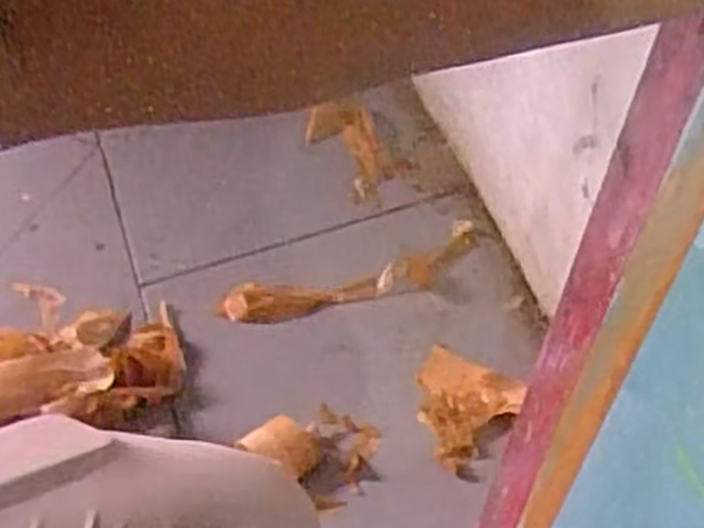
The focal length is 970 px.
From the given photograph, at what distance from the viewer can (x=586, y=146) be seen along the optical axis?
710mm

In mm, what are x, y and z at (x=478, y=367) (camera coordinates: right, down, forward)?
(118, 96, 884)

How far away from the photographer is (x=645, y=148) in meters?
0.453

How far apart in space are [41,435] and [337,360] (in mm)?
395

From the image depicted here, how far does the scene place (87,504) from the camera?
48.8cm

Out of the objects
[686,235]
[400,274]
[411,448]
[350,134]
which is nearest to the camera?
[686,235]

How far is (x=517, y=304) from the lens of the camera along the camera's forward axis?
36.26 inches

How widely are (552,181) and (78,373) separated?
429mm

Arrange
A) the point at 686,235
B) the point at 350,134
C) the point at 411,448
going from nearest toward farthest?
the point at 686,235
the point at 411,448
the point at 350,134

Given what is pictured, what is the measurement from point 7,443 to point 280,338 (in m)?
0.408

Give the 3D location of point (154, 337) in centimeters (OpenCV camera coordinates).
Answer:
(-18.3, 7.0, 90.4)

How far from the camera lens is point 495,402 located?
831 mm

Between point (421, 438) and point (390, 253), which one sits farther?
point (390, 253)

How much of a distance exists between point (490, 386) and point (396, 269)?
0.161 metres

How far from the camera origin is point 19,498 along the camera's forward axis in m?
0.479

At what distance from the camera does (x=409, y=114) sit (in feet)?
3.477

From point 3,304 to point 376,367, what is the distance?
0.377 m

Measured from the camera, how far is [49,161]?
1.032 m

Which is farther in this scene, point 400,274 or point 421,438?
point 400,274

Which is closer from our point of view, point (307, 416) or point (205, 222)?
point (307, 416)

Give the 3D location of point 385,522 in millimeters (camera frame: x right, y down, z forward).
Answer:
(27, 213, 774)

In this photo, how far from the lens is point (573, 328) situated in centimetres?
54.1

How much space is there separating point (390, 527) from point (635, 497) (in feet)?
0.975
